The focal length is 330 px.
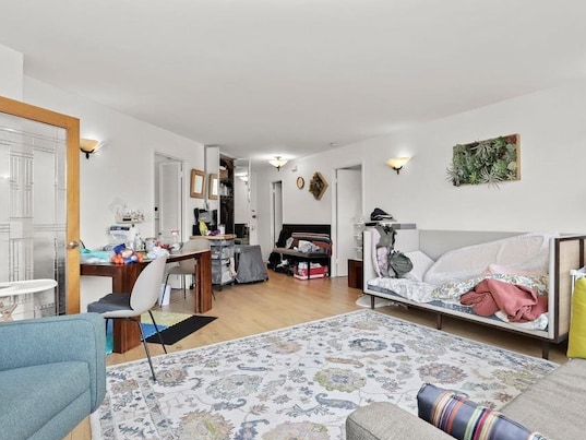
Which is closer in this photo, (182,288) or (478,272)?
(478,272)

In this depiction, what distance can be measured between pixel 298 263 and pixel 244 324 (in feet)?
9.65

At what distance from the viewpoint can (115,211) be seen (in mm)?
3900

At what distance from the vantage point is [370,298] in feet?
14.8

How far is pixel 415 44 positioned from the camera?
241 cm

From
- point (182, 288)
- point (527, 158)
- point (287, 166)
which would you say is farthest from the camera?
point (287, 166)

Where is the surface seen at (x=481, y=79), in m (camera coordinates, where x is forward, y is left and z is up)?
(3.04, -1.74, 1.29)

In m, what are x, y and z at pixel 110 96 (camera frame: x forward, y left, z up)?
(3.45, 1.88, 1.27)

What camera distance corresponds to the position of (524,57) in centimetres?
262

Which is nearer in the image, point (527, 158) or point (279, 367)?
point (279, 367)

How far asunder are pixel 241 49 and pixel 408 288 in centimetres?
278

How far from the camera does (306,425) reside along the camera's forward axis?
1.78 m

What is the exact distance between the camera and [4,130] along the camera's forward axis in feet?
7.71

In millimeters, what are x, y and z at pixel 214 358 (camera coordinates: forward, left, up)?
(2629, 612, -1081)

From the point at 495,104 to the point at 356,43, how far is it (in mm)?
2223

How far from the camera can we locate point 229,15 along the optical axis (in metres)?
2.04

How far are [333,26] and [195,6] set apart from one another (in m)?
0.86

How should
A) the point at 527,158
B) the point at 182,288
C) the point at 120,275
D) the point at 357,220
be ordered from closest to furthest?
the point at 120,275 → the point at 527,158 → the point at 182,288 → the point at 357,220

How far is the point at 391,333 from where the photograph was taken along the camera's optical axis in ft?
10.3

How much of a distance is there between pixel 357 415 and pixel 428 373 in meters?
1.87

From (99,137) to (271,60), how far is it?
2.26 m

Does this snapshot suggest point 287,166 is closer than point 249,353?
No

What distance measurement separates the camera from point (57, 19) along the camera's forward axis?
209cm
